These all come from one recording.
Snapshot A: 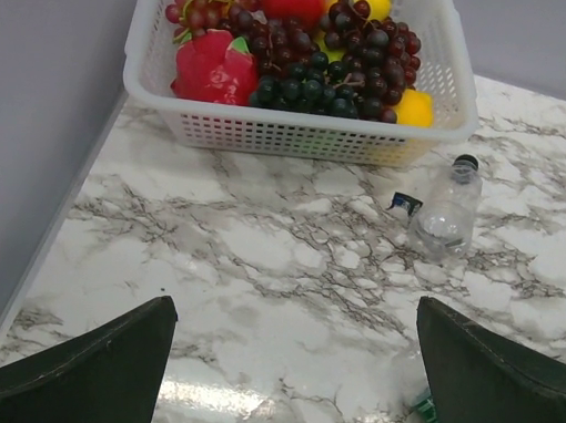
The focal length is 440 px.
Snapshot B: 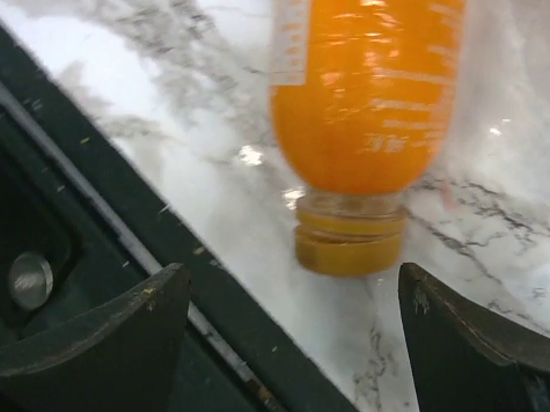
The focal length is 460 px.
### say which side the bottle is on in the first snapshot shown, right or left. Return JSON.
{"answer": "right"}

